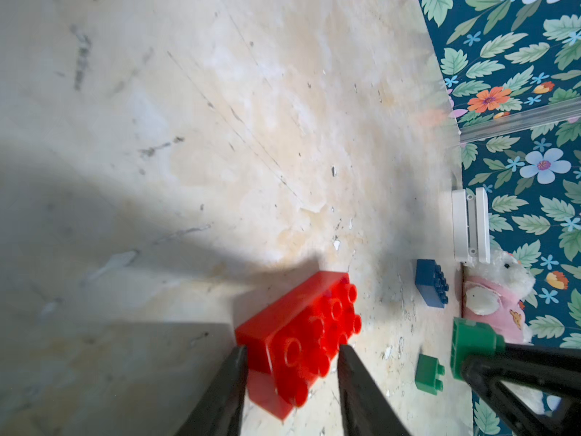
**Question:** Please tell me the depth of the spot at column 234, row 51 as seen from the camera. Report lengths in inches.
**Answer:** 4.4in

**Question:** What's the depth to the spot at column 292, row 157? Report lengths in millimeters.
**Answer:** 135mm

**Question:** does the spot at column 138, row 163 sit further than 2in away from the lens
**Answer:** Yes

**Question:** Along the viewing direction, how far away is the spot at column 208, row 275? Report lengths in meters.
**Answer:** 0.094m

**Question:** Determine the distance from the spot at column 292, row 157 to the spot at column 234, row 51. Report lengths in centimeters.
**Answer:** 5.3cm

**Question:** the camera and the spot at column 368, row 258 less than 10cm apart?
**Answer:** No

